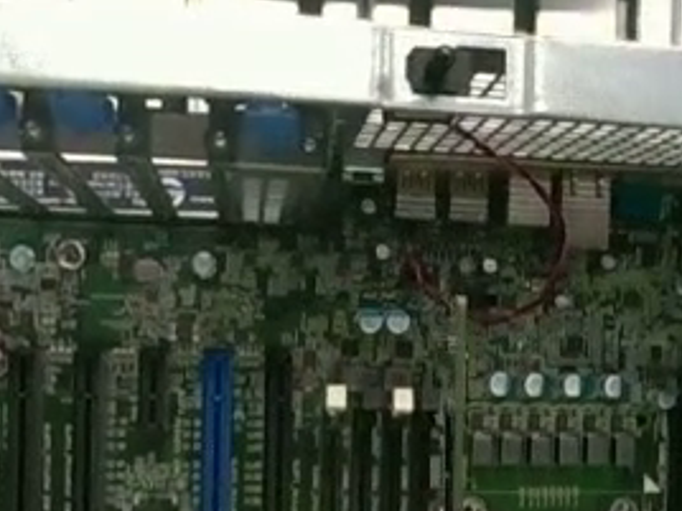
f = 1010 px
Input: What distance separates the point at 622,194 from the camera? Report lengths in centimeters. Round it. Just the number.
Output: 34
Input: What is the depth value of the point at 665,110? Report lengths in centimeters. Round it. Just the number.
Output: 20
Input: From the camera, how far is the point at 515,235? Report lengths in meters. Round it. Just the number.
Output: 0.35
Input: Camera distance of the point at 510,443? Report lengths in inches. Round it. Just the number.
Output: 13
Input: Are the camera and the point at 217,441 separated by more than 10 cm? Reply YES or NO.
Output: YES
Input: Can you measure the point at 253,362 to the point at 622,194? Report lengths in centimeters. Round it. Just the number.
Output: 14
